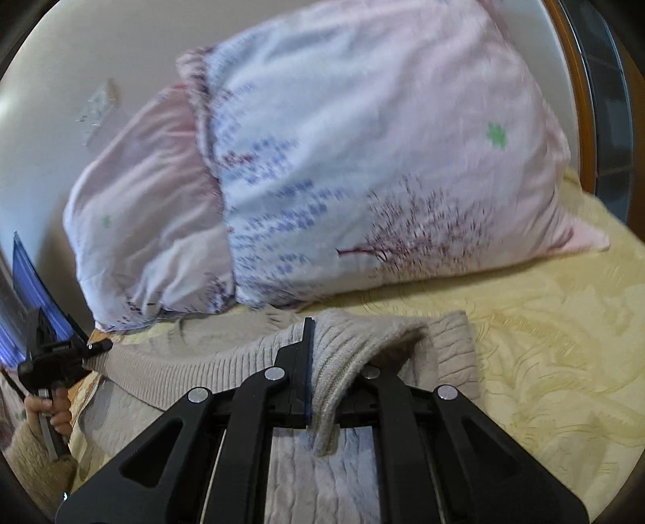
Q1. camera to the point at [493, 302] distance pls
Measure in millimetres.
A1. Somewhere near 182 millimetres.

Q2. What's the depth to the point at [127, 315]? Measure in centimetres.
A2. Maybe 35.7 centimetres.

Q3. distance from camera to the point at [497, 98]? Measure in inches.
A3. That's 5.5 inches.

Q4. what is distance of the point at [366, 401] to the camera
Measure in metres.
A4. About 0.069 metres from the camera.

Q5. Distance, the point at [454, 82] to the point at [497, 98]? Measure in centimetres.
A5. ~4.3 centimetres

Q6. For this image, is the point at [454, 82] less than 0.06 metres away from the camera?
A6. nope

